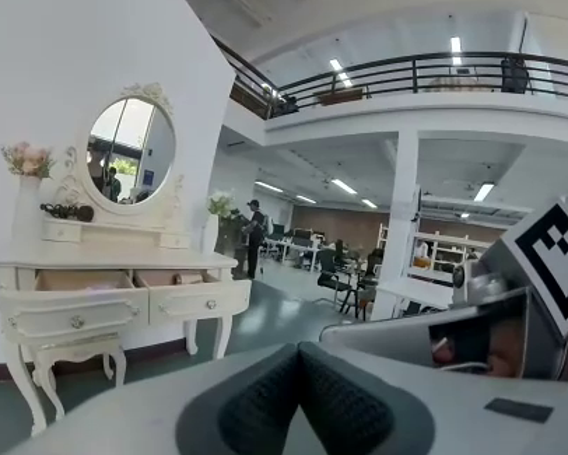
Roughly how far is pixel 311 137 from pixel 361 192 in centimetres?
245.8

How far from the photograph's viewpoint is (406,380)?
60mm

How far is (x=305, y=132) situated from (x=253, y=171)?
229.4cm

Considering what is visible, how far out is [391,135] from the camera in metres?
2.369

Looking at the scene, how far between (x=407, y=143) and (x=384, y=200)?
292.6cm

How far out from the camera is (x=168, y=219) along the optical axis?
3.706 ft

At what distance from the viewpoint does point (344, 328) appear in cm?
11.5

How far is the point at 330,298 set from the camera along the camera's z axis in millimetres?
3622

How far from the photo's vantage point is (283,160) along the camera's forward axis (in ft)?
14.633

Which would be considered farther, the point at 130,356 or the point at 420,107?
the point at 420,107

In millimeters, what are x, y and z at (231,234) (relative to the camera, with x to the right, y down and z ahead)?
(-1242, 162, 4930)

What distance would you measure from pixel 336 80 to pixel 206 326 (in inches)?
157.83

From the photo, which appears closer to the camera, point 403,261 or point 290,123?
point 403,261

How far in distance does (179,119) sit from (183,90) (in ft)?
0.617

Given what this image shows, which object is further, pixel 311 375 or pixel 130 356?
pixel 130 356

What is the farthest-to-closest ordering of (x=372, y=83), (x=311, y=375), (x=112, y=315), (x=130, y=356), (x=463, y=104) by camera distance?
(x=372, y=83) → (x=463, y=104) → (x=130, y=356) → (x=112, y=315) → (x=311, y=375)

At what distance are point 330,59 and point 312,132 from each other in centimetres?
205.8

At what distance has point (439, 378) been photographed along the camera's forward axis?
5.6 centimetres

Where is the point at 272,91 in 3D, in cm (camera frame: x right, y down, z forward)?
(-25.9, -271.4, 382.6)

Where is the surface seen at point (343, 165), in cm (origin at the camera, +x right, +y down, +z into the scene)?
(128.7, -135.4, 440.7)

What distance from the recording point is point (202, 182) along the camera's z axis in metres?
1.298

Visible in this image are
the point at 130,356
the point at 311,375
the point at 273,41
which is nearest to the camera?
the point at 311,375

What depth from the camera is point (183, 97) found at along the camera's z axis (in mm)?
1080
